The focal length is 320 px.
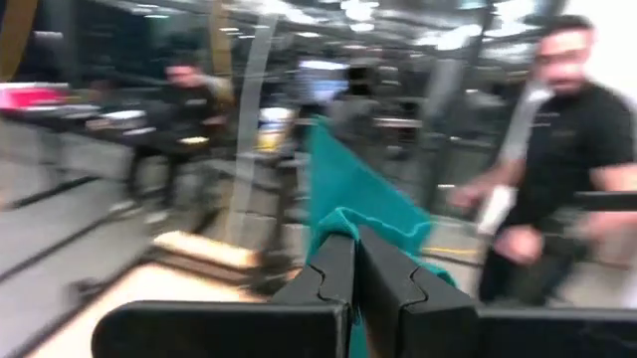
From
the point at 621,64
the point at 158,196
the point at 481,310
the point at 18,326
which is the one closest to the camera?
the point at 481,310

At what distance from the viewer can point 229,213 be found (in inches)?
106.35

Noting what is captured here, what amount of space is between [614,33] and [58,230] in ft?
12.406

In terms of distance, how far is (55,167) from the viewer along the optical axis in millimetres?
2909

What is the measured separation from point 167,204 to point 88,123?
784 mm

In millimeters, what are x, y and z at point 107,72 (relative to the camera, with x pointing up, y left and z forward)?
(935, 1804, 2698)

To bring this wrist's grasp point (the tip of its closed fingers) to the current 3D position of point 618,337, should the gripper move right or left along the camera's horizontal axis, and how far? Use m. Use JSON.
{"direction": "right", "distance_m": 0.023}

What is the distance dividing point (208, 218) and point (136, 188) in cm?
61.0

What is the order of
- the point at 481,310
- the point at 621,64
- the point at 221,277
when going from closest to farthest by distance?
1. the point at 481,310
2. the point at 221,277
3. the point at 621,64

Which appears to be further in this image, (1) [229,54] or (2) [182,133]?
(1) [229,54]

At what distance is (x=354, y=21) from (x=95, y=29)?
2.165m

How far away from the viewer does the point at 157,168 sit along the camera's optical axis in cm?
262.9

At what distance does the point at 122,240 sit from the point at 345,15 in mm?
2483

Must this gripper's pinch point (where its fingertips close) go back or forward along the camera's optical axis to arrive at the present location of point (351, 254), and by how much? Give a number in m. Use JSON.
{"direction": "back", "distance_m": 0.028}

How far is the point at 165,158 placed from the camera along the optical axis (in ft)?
7.891

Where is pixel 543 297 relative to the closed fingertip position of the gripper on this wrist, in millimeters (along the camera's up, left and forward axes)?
(-316, -637, 816)

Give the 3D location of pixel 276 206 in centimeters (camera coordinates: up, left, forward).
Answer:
(-5.9, 11.2, 80.6)

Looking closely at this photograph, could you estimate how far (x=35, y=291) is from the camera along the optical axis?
172.8cm

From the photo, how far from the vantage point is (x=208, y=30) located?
2.820 meters

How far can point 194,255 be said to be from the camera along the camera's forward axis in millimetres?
984

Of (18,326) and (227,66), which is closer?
(18,326)

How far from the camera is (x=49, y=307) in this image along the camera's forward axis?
65.23 inches

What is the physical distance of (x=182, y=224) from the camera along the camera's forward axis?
8.368 feet

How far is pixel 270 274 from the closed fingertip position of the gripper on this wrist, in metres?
0.808

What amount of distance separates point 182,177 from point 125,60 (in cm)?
116.8

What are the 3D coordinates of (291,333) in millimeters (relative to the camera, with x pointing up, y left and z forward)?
(-17, 3, 36)
